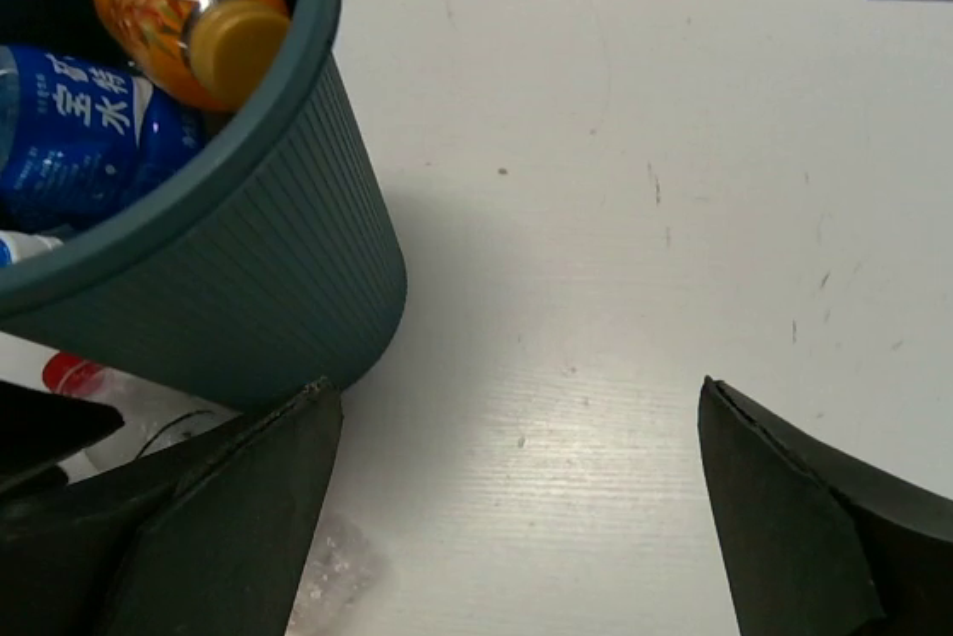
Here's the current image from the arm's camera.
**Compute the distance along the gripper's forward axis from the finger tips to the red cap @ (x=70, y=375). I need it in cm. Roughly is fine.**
Close to 14 cm.

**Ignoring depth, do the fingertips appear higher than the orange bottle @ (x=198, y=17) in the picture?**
No.

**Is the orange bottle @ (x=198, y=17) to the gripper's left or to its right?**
Left, no doubt.

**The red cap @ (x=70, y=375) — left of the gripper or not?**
Yes.

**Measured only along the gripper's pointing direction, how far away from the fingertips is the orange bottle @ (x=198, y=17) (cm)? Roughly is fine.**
The orange bottle @ (x=198, y=17): 15 cm.

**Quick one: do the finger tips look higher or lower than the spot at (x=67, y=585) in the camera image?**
The finger tips are higher in the camera image.

